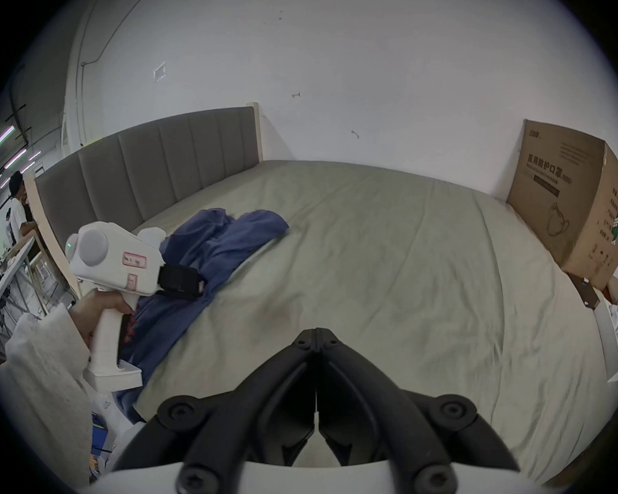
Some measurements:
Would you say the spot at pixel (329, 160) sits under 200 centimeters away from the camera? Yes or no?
Yes

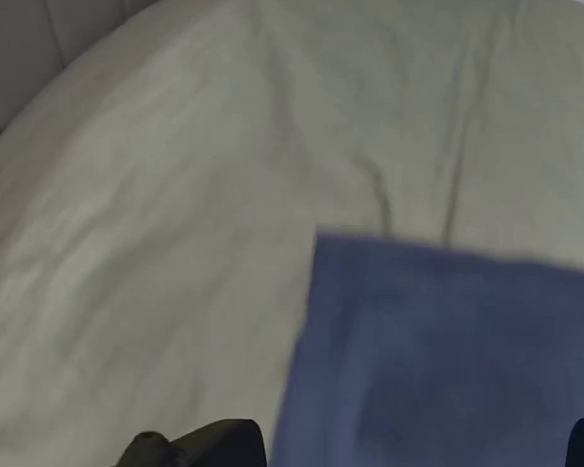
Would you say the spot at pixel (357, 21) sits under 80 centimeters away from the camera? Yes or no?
Yes

